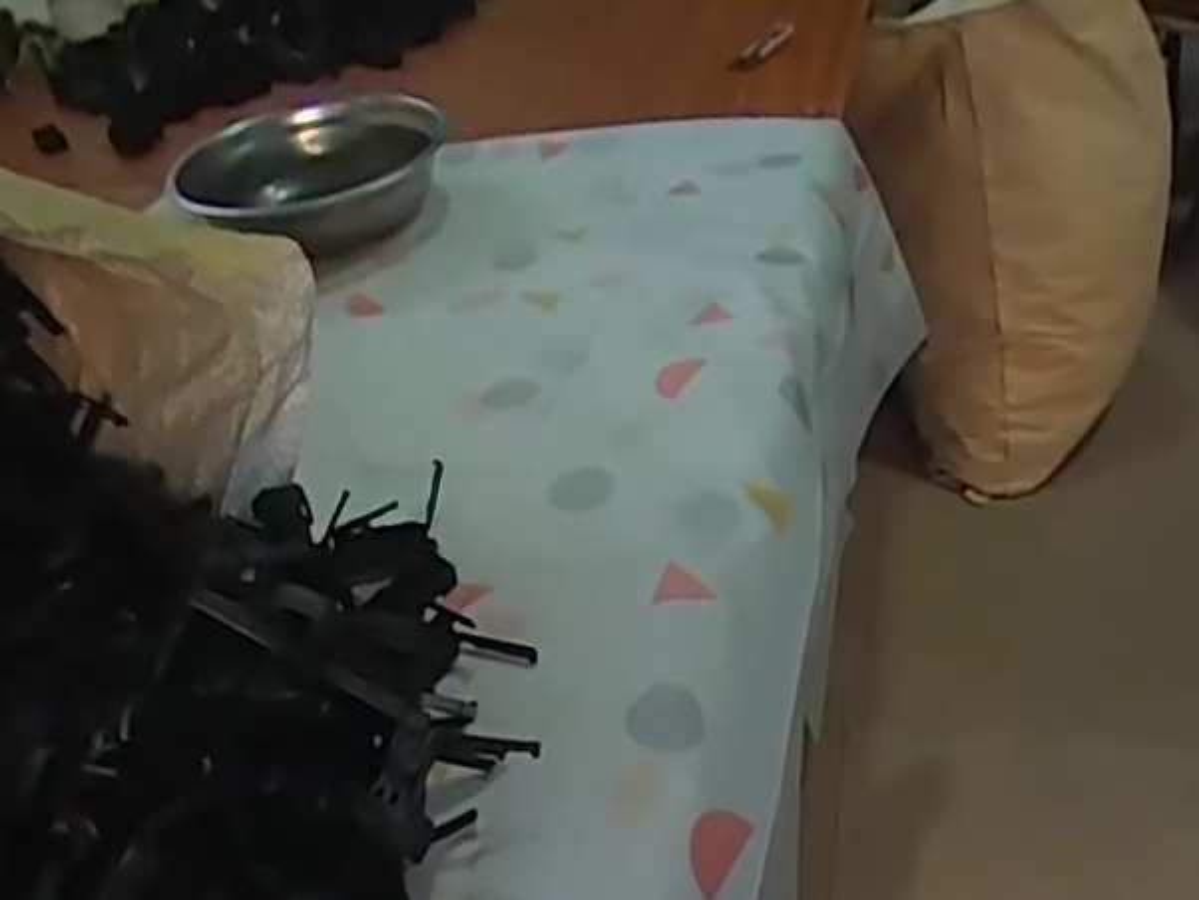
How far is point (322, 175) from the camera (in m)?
0.860
